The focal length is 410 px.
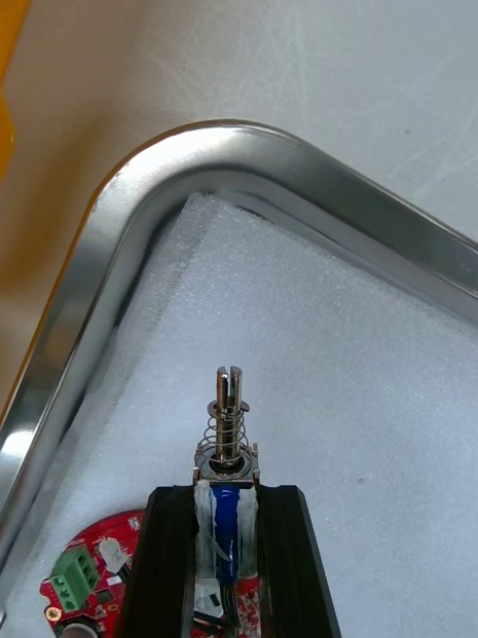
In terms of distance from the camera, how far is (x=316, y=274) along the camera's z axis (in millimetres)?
131

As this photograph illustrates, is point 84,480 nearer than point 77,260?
No

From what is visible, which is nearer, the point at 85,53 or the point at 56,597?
the point at 85,53

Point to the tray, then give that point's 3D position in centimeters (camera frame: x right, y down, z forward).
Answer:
[301,170], at (1.5, -3.6, 9.6)

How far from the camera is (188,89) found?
117mm

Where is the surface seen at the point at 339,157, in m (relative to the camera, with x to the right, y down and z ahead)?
(0.031, -0.050, 0.124)

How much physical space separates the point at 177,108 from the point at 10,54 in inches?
1.97

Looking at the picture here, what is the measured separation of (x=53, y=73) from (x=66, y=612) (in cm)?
19.7

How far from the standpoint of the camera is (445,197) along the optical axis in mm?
129

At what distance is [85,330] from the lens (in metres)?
0.108

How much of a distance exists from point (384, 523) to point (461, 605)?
5.7cm

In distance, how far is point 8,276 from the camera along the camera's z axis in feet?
0.433

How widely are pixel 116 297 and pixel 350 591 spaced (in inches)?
6.19

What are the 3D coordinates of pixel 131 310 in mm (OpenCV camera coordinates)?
(-36, -3, 133)

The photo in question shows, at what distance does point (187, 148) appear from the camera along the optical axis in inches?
3.69

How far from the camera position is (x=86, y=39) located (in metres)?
0.112

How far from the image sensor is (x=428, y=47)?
116mm

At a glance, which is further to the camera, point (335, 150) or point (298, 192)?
point (335, 150)
